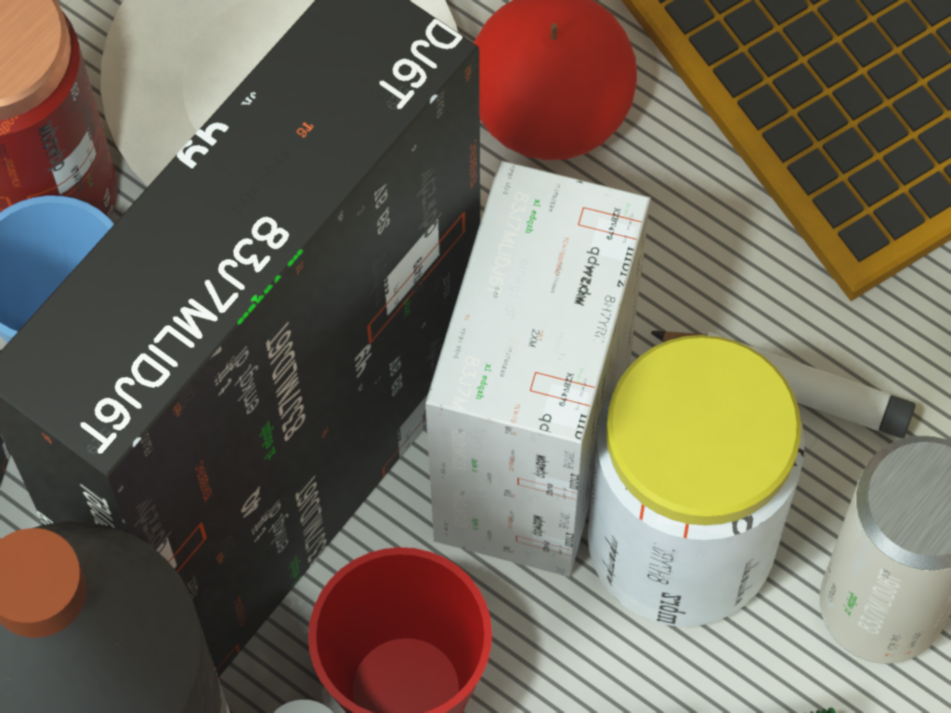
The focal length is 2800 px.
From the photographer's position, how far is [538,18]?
3.919 ft

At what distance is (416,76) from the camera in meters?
0.942

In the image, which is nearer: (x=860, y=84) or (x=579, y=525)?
(x=579, y=525)

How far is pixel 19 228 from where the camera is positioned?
1.163m

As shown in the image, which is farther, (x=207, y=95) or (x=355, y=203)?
(x=207, y=95)

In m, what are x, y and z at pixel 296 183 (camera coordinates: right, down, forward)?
(-0.059, -0.057, 0.927)

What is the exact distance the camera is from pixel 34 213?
45.62 inches

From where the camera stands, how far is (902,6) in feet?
4.110

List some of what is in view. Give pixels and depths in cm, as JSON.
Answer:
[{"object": "can", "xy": [893, 555], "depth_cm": 103.6}, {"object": "box", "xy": [533, 365], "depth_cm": 103.2}]

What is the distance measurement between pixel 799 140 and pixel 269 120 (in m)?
0.361

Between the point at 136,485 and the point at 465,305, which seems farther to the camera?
the point at 465,305

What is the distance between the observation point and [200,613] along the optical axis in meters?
1.072

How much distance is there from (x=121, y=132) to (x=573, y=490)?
29.5 centimetres

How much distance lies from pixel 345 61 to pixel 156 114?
31.3 centimetres

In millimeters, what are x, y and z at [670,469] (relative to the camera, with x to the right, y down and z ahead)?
(73, 42, 1040)

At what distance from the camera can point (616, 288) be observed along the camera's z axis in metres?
1.043

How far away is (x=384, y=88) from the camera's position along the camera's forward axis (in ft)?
3.084

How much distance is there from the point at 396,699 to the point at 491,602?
0.058 meters
